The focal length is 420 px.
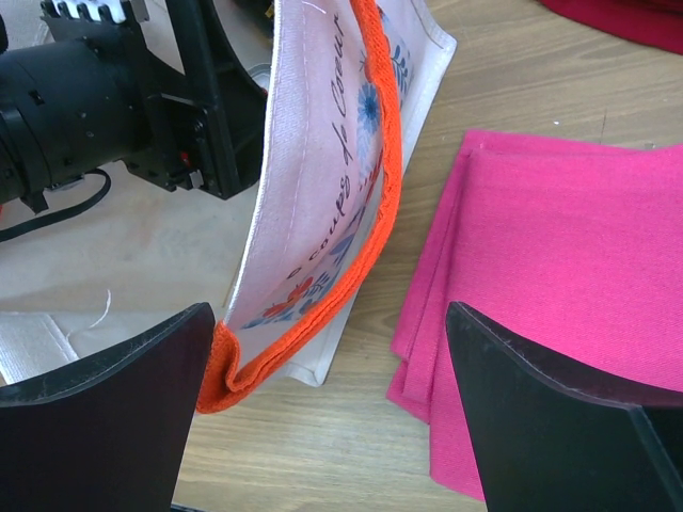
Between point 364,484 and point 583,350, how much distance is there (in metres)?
0.208

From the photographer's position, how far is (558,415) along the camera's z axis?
72 millimetres

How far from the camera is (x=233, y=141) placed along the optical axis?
224mm

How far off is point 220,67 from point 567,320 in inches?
10.35

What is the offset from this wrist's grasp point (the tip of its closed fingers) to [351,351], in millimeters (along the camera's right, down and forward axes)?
(13, 64, 228)

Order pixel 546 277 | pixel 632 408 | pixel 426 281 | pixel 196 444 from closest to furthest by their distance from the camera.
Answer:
pixel 632 408
pixel 546 277
pixel 426 281
pixel 196 444

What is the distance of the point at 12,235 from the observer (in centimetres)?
25.2

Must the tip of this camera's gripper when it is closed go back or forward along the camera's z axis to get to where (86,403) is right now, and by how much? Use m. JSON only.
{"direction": "back", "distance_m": 0.072}

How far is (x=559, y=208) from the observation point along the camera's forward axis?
295mm

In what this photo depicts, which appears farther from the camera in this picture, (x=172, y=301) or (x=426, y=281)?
(x=172, y=301)

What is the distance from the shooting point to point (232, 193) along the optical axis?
0.222 metres

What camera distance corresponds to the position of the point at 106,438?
0.272 feet

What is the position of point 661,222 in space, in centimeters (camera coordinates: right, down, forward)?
(21.2, -2.4, 27.6)

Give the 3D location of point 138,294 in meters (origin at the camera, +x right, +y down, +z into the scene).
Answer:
(-0.168, 0.030, 0.339)

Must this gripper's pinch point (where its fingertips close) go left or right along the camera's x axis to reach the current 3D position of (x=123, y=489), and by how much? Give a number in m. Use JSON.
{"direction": "left", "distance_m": 0.041}

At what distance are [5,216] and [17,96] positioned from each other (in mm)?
118

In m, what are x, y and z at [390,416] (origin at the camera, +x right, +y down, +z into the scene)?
(0.039, 0.134, 0.354)

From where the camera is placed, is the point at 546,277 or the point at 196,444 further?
the point at 196,444

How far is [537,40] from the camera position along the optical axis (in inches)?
13.95

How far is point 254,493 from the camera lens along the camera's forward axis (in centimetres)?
39.3

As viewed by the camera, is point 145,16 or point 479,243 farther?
point 479,243

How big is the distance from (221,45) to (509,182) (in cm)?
21.5

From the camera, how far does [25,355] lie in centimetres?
18.9

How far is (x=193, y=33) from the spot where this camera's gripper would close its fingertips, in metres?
0.135

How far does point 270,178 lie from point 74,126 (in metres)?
0.098

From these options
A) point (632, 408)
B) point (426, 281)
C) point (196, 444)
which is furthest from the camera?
point (196, 444)

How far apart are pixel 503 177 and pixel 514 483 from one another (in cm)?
25.4
